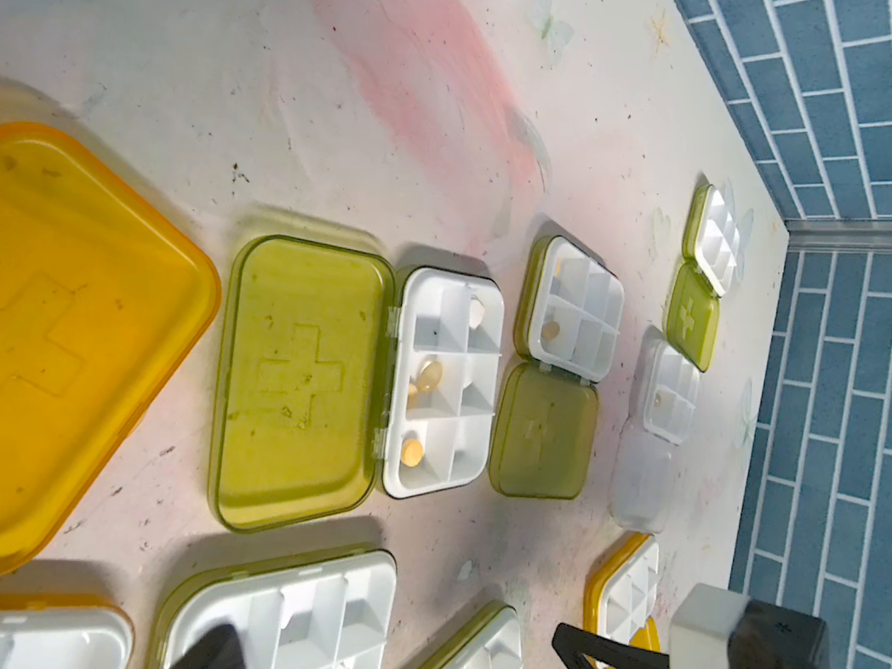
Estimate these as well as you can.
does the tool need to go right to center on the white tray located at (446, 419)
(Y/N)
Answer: N.
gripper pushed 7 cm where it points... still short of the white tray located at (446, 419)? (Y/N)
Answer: Y.
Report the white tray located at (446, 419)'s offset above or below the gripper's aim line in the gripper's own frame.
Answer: Down: 7.3 cm.
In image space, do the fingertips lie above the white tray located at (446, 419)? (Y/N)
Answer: N.
